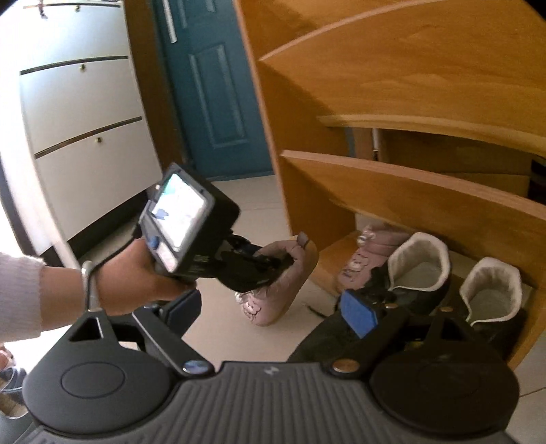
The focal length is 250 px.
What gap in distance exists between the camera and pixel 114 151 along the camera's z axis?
85.5 centimetres

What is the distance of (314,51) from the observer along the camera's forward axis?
241 mm

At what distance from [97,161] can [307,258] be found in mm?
891

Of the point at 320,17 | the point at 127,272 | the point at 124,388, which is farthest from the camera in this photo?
the point at 320,17

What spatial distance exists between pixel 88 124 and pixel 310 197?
2.851 ft

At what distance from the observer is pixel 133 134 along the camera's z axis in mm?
933

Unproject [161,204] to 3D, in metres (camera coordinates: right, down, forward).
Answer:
(-0.101, -0.027, 0.222)

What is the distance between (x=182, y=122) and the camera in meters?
1.23

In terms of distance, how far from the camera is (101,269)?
8.48 inches

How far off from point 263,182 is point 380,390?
106.7 cm

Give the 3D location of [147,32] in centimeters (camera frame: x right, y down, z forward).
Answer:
(-63.5, -103.9, 89.8)

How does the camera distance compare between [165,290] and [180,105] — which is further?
[180,105]

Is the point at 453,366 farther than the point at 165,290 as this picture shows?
No

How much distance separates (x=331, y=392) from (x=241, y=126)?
1.24 metres

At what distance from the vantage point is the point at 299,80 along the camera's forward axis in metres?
0.32

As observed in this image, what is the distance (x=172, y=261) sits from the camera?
0.678ft

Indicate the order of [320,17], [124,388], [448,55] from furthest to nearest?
[320,17]
[448,55]
[124,388]

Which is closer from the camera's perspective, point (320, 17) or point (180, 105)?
point (320, 17)

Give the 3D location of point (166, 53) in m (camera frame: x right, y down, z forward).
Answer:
(-0.557, -0.963, 1.038)

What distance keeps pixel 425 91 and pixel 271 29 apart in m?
0.27

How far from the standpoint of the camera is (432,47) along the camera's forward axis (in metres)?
0.14

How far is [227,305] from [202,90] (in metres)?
1.09

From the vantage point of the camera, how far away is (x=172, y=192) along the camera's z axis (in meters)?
0.21
